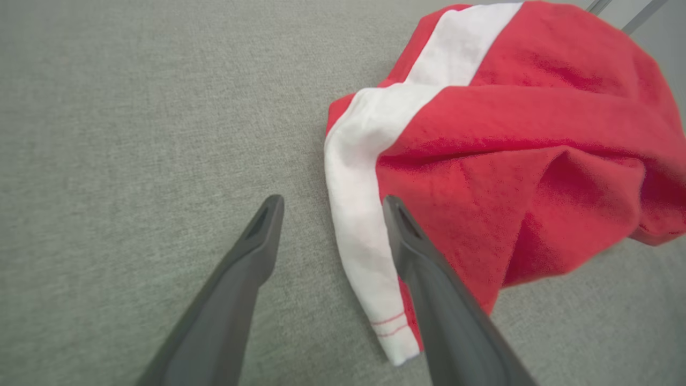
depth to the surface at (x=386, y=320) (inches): 4.3
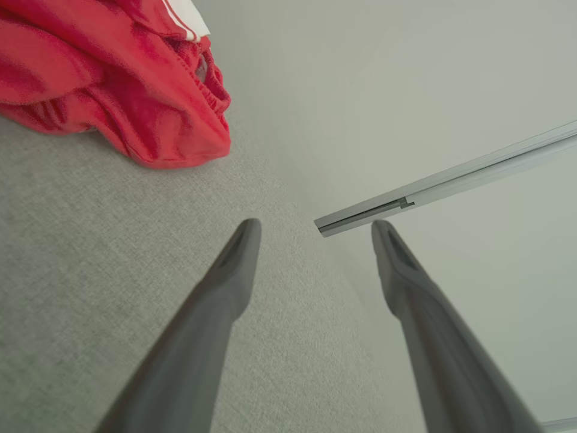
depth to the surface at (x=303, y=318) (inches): 12.3
